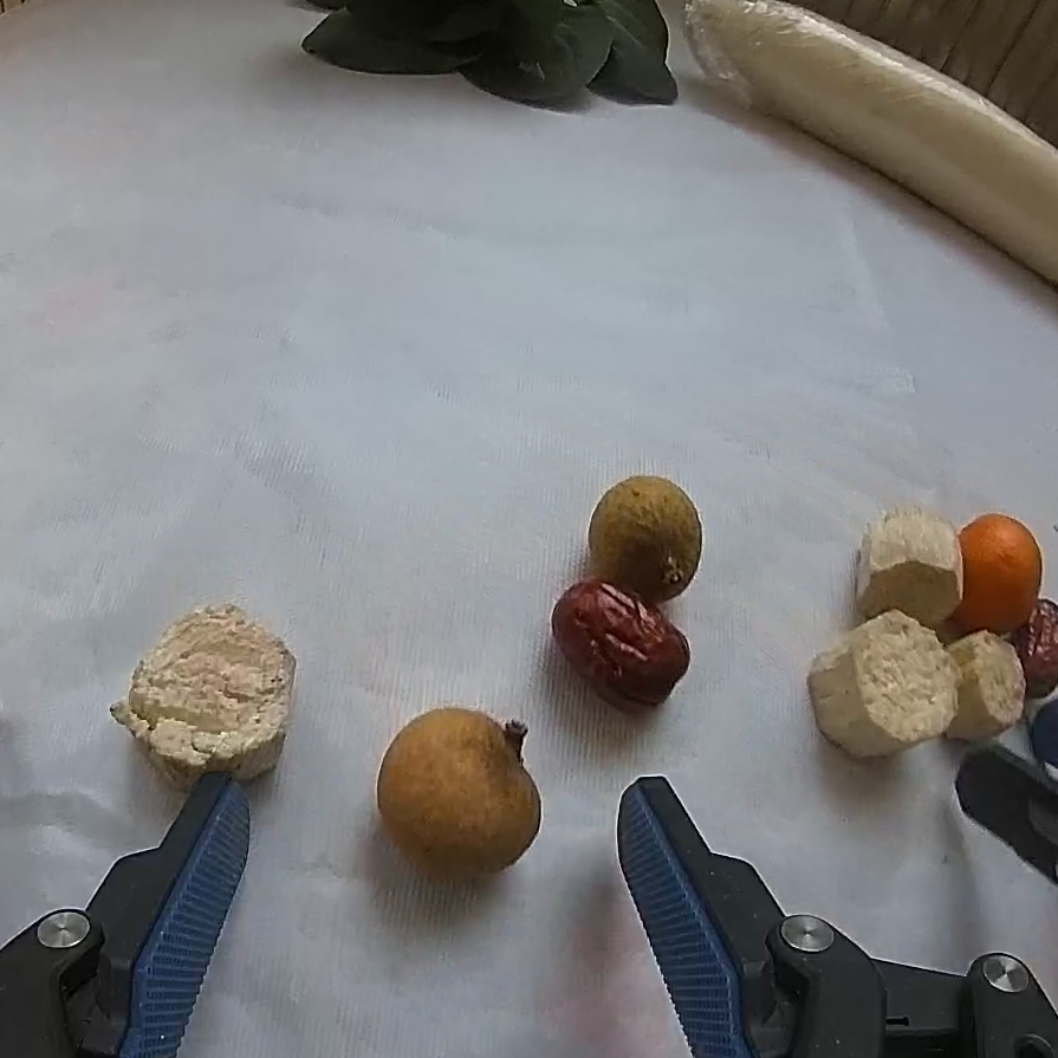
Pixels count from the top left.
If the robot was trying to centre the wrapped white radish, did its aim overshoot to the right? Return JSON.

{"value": "no"}

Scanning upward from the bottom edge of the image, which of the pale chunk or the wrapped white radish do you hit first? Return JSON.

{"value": "the pale chunk"}

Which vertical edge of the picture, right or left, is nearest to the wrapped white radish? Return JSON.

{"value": "right"}

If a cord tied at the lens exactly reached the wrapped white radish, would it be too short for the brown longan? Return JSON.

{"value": "no"}

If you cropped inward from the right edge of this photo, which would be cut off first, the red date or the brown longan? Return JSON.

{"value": "the red date"}

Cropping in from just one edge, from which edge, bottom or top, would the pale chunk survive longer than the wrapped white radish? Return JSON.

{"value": "top"}

